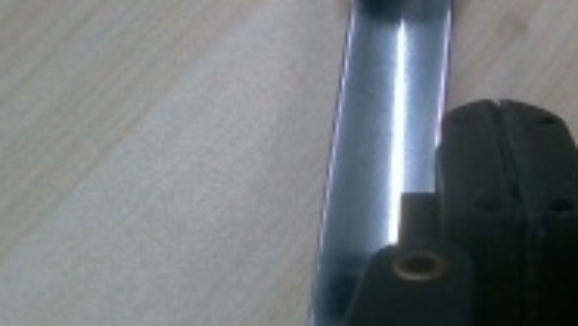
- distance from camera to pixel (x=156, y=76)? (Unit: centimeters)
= 11.8
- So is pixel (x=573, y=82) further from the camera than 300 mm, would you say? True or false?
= False
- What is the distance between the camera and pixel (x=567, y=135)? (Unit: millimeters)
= 85
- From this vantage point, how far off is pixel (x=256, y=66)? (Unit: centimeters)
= 11.9
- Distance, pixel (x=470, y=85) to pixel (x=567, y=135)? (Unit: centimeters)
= 3.1
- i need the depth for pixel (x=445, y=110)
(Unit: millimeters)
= 98
